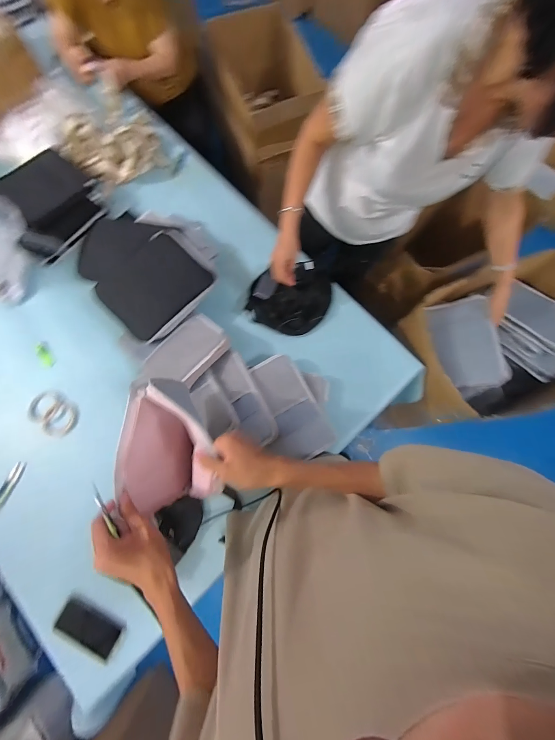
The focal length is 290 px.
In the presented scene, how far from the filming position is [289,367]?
0.807 meters

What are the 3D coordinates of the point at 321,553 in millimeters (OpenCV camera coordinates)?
(52, 214, 337)

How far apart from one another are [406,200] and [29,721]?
2.052 m

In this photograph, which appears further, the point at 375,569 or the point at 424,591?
the point at 375,569

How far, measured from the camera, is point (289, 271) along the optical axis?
30.79 inches

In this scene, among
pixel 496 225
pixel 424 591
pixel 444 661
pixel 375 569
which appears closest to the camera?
pixel 444 661

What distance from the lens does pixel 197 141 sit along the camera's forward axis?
57.15 inches

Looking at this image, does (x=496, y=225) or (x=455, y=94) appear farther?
(x=496, y=225)

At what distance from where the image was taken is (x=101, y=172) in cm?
100.5

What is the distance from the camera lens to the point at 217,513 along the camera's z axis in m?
0.762

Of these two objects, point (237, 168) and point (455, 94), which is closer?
point (455, 94)

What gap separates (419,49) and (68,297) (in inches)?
42.58

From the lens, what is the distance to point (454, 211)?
4.410 ft

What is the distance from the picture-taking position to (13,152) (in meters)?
1.024

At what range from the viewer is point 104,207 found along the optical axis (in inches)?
38.85

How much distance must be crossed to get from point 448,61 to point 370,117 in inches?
4.93

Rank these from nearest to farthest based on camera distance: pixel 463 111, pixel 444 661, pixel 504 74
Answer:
pixel 444 661 < pixel 504 74 < pixel 463 111

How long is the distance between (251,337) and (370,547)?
0.703m

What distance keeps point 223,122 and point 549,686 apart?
1881 mm

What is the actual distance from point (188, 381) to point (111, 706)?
0.796m

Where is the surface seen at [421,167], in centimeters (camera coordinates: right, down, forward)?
(29.4, -41.4, 58.9)

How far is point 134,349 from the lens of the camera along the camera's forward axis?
0.821m

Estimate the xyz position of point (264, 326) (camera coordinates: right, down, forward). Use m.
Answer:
(-0.041, -0.141, 0.930)
